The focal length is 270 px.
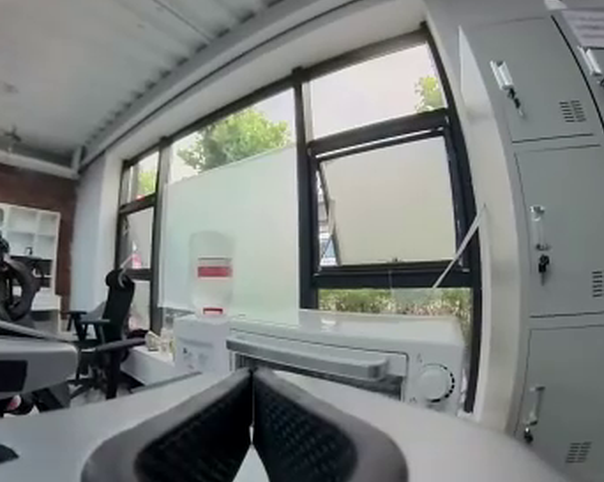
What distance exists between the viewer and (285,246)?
176.8 centimetres

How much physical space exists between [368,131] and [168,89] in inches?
68.22

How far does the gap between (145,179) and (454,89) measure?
9.857 ft

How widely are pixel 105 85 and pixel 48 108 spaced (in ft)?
2.744

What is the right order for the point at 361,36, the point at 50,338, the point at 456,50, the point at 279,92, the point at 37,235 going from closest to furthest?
the point at 50,338 → the point at 456,50 → the point at 361,36 → the point at 279,92 → the point at 37,235

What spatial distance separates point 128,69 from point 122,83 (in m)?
0.228

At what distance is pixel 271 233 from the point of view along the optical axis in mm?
1830

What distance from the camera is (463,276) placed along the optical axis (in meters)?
1.242

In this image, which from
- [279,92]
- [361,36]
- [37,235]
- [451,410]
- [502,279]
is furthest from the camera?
[37,235]

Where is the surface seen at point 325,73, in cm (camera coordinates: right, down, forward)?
(20.3, -120.2, 174.9)

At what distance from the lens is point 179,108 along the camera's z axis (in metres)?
2.081

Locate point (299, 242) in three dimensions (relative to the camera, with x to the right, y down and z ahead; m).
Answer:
(-0.015, 0.011, 1.623)

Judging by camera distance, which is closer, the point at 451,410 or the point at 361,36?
the point at 451,410

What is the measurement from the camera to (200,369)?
48.17 inches

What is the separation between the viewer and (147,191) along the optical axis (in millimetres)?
2662

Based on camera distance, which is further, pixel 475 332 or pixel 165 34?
pixel 165 34

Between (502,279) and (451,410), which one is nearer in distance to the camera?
(451,410)

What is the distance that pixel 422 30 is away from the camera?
54.93 inches

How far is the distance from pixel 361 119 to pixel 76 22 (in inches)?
84.01

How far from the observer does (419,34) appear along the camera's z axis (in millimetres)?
1435

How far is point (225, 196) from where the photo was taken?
6.778 ft

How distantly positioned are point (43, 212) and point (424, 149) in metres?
4.227

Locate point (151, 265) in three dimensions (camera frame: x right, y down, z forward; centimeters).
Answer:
(-148.7, 25.3, 236.9)
